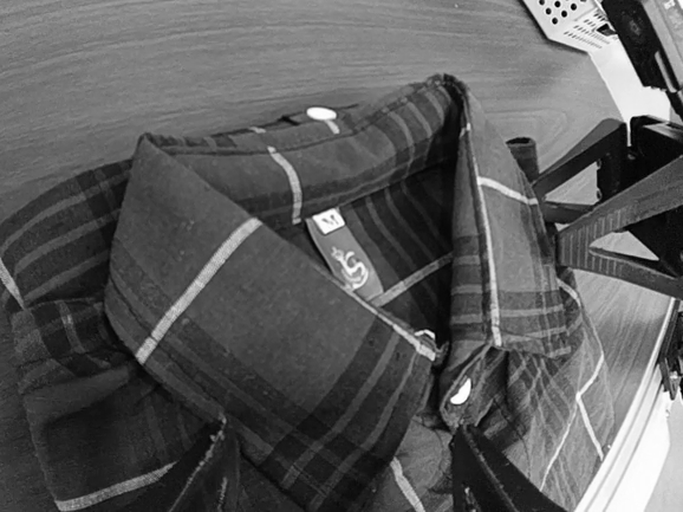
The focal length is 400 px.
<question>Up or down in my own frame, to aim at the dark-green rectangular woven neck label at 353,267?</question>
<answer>Up.</answer>
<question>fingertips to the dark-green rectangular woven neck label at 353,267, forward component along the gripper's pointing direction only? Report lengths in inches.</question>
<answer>2.5 inches.</answer>
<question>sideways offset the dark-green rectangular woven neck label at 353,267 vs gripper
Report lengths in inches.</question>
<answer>Right: 0.1 inches.</answer>
